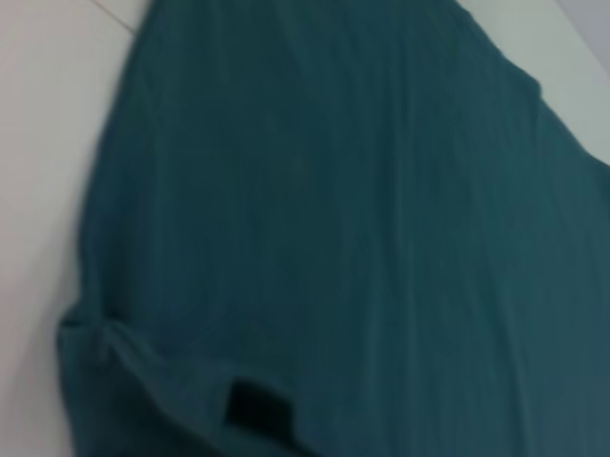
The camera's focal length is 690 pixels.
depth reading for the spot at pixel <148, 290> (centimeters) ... 22.9
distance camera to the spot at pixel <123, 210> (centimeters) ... 23.8
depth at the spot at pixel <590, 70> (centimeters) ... 87.8
